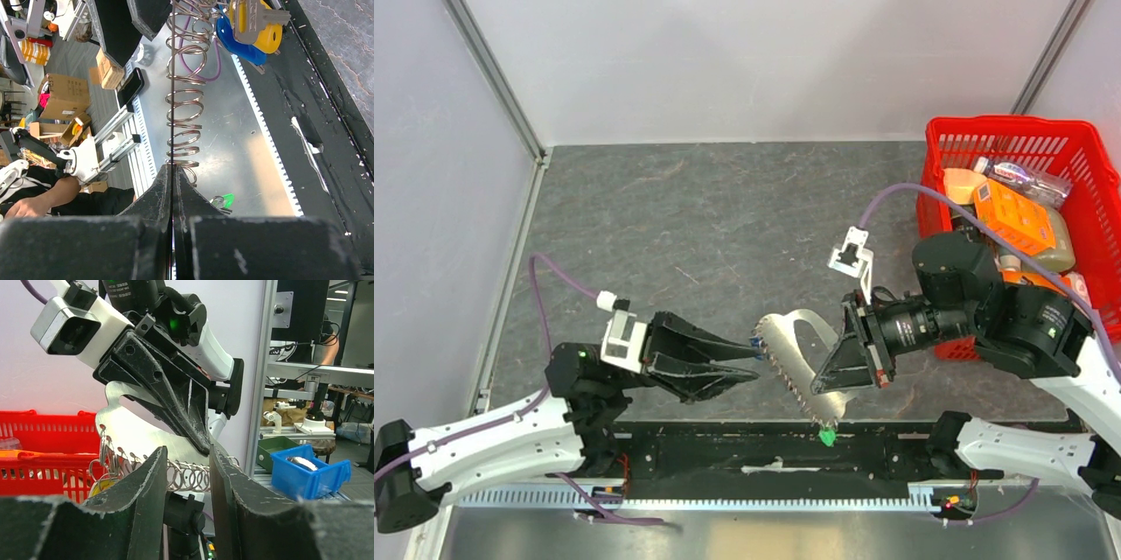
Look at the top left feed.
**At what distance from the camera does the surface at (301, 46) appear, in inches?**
About 17.9 inches.

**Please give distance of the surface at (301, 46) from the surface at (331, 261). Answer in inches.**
About 19.5 inches.

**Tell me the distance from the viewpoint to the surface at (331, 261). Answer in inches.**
About 1.2 inches.

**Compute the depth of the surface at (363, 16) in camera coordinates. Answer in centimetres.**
About 39.1 centimetres.

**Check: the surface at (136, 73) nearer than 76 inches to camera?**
Yes.

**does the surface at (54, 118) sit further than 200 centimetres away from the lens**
Yes.

